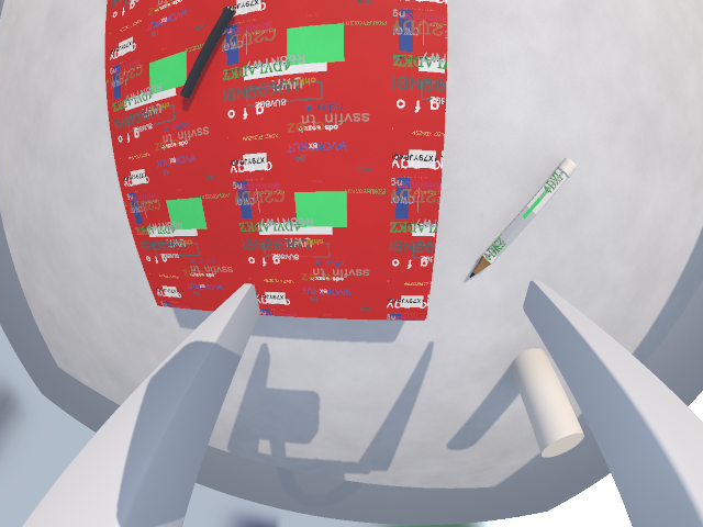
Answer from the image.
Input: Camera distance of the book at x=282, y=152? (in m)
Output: 0.116 m
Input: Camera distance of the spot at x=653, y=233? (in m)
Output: 0.140 m
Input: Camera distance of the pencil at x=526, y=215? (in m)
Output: 0.141 m
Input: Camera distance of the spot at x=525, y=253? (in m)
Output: 0.160 m
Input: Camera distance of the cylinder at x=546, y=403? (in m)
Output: 0.155 m
